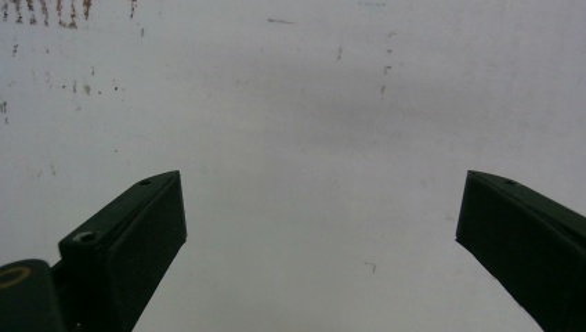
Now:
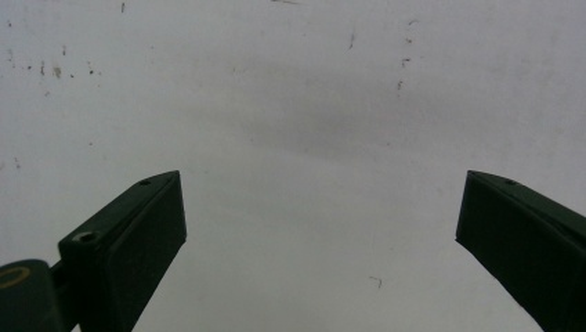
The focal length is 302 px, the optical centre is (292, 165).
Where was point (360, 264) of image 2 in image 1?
[355, 252]
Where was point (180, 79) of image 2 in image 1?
[192, 92]
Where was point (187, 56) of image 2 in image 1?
[197, 71]
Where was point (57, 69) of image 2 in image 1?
[87, 87]
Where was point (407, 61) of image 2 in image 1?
[388, 68]
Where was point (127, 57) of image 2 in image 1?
[146, 74]
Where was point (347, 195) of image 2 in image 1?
[341, 189]
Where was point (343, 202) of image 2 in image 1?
[338, 195]
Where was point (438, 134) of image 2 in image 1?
[419, 132]
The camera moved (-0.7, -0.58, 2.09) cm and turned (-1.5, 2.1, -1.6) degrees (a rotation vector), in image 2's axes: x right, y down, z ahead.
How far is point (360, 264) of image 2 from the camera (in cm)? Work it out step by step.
Same point in image 1: (355, 252)
Lens distortion: small
Without the rotation = (355, 252) rotated by (1.5, -2.1, 1.6) degrees = (341, 244)
Parallax in y = 244 - 264 = -20 px
Pixels from centre = 244 - 165 = 79 px
Depth = (focal length * move down - pixels from centre * move ahead) / parallax = (302 * (-0.58) - 79 * 2.09) / (-20) = (-175.16 - 165.11) / (-20) = -340.27 / (-20) = 17.0 cm
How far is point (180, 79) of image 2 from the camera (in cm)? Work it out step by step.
Same point in image 1: (192, 92)
Lens distortion: small
Without the rotation = (192, 92) rotated by (1.5, -2.1, 1.6) degrees = (181, 80)
Parallax in x = 181 - 180 = 1 px, too small to triangulate
Depth ~ 16.5 cm
